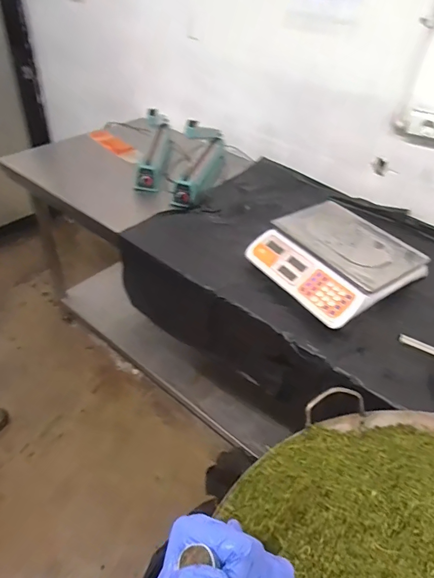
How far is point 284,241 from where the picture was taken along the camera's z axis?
1027 millimetres

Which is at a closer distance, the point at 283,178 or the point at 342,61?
the point at 342,61

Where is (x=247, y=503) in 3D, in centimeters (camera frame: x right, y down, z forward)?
(4.5, 31.5, 58.3)

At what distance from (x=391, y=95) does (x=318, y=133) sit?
266mm

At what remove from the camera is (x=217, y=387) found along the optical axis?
1.547 m

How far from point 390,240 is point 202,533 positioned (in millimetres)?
934

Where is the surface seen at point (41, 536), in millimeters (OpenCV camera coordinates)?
(-565, 797, 1280)

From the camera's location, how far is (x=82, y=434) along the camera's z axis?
1.586 m

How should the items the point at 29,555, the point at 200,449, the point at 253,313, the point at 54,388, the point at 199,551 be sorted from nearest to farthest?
1. the point at 199,551
2. the point at 253,313
3. the point at 29,555
4. the point at 200,449
5. the point at 54,388

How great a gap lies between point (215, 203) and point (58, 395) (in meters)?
1.069

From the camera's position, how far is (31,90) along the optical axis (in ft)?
7.988

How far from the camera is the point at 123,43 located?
1.867m

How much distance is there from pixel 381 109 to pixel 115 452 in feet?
4.990

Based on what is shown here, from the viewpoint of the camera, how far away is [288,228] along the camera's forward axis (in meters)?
1.024

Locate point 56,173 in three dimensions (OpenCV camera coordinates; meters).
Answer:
(-0.699, -0.501, 1.729)

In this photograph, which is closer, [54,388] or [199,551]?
[199,551]

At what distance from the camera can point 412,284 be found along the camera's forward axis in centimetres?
101.5

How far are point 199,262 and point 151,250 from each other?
5.45 inches

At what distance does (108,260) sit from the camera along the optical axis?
261.0cm

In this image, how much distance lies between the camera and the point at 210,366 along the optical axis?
5.133 feet

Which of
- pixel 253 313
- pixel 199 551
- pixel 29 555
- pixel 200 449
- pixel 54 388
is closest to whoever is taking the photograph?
pixel 199 551

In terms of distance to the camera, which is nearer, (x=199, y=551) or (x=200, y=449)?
(x=199, y=551)

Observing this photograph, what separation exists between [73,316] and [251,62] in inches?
55.89
